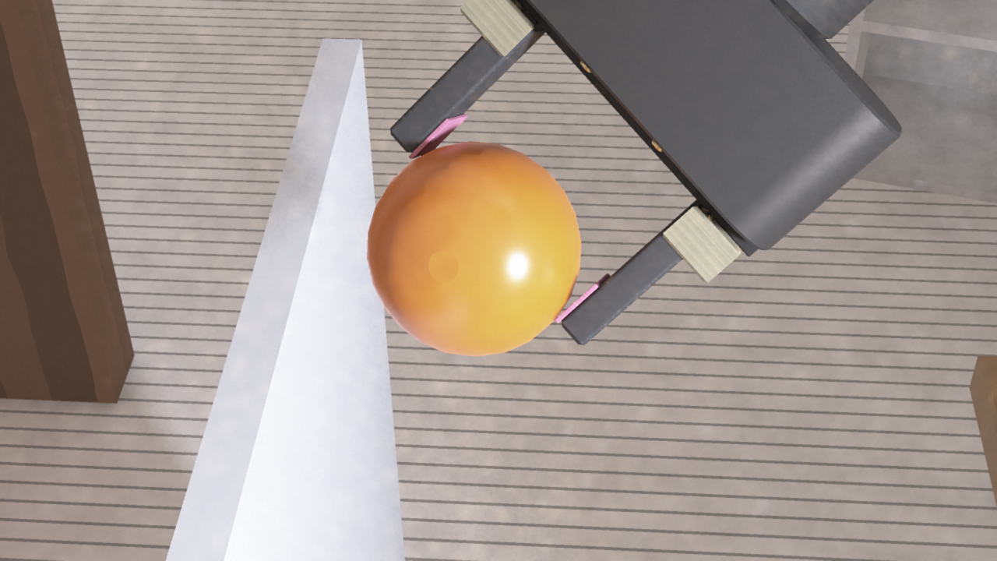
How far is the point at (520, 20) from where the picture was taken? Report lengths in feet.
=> 1.6 feet
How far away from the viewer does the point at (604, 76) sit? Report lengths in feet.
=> 1.6 feet
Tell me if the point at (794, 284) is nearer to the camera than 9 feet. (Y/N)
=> Y
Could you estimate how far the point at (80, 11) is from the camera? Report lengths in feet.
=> 7.8 feet
